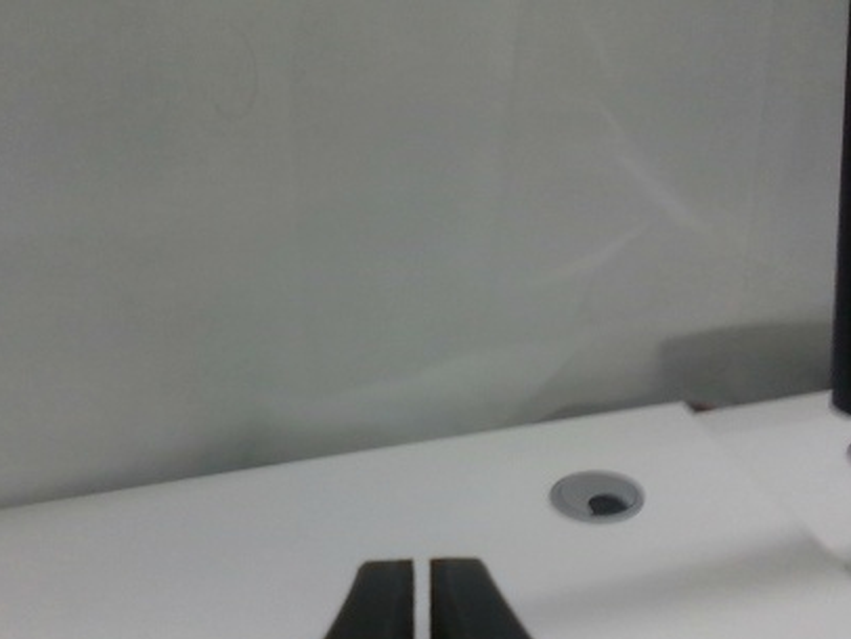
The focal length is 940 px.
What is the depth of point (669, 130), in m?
0.660
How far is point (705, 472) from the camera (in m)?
0.608
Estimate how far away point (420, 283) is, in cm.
65.7
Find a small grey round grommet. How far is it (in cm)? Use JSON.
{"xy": [596, 495], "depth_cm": 59.0}
